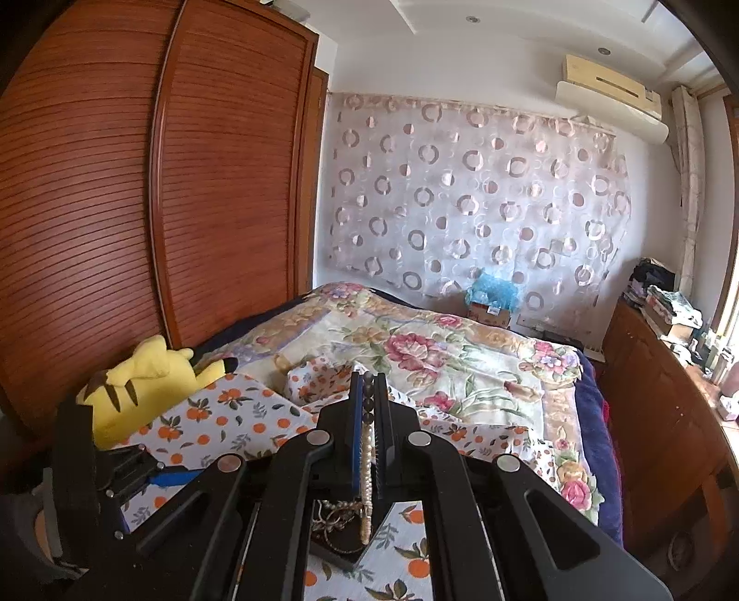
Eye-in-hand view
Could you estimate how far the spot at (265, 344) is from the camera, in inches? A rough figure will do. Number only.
39

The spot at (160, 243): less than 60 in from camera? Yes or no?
Yes

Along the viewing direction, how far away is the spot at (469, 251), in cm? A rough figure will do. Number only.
192

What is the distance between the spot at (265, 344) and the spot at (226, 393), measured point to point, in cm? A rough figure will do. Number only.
54

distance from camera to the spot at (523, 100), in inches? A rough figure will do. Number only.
52

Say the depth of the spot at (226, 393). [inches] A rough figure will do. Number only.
18

